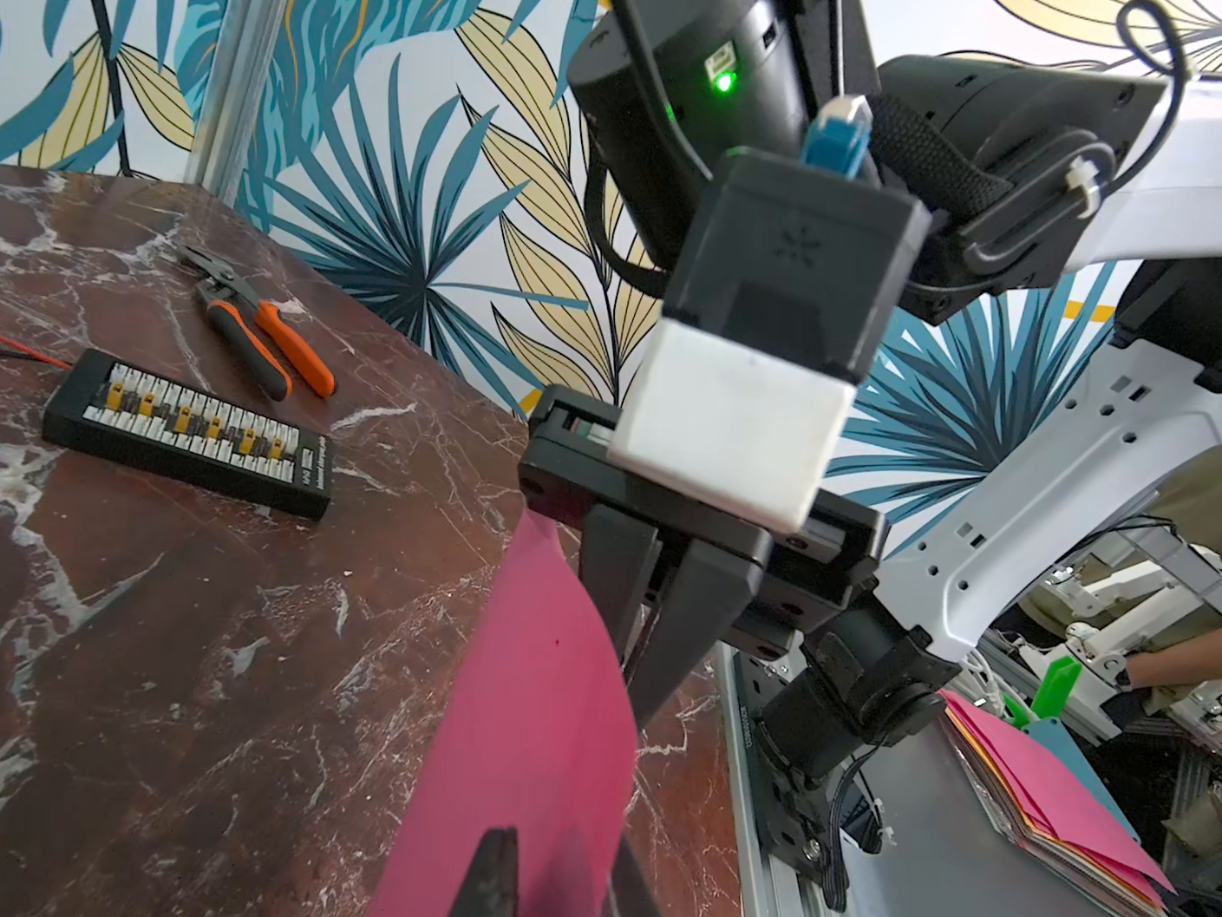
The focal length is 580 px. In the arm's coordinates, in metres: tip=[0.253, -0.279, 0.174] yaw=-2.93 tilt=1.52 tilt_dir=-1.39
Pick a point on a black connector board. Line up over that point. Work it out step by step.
Black connector board: at (192, 432)
Going straight down, the gripper lands at: (549, 847)
Gap right in the picture: about -0.156 m
Gap up in the picture: about 0.262 m
Picture right, in the arm's axes = (cos(yaw), sin(yaw)) = (cos(-2.93), sin(-2.93)) = (-0.978, -0.210)
Picture up, in the arm's axes = (-sin(yaw), cos(yaw)) = (0.210, -0.978)
Move = gap right * picture right + gap up * picture up = -0.156 * (-0.978, -0.210) + 0.262 * (0.210, -0.978) = (0.208, -0.223) m
New position = tip + move = (0.253, -0.279) + (0.208, -0.223) = (0.461, -0.502) m
Length of the move = sqrt(0.208^2 + (-0.223)^2) = 0.305 m
Lined up already (within 0.02 m)? 0.305 >= 0.02, so no
